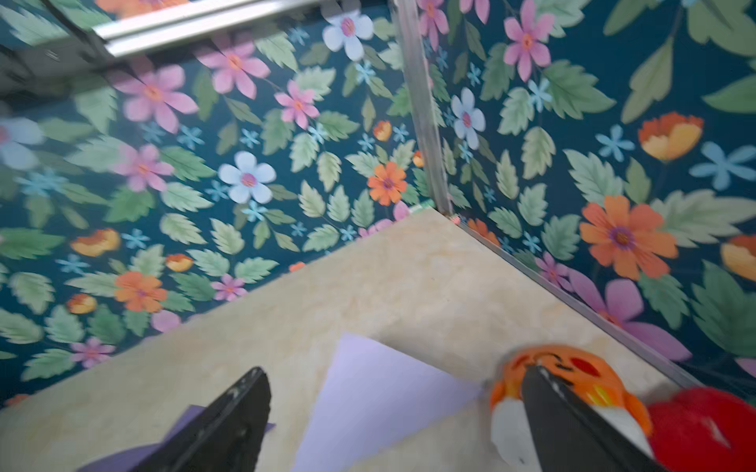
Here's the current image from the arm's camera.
> The orange toy near (584, 371) left of the gripper? True or false?
false
> How far in front of the tool tip does the orange toy near (584, 371) sit along the tool axis, ignoring sideways offset? Roughly is fine.
about 6 centimeters
